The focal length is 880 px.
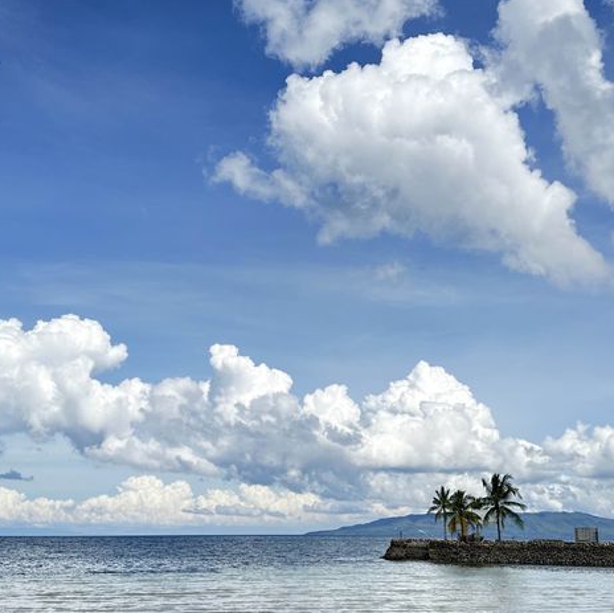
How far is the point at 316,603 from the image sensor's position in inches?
2381

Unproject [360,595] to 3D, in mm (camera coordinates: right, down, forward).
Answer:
(4185, 22558, 67716)

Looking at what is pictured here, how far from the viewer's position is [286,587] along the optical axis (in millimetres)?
77920

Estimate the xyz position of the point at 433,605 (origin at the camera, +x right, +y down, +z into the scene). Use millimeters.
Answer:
(8404, 19925, 57559)

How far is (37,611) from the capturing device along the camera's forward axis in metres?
55.3

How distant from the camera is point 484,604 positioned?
191 feet

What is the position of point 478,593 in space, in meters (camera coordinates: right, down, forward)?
(13.52, 22.70, 68.22)

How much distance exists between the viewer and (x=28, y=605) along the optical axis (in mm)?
59720

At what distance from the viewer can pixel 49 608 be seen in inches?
2254

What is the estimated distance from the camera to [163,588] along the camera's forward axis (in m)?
77.3

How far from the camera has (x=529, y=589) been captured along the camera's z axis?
239 feet

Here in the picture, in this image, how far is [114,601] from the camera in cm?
6291
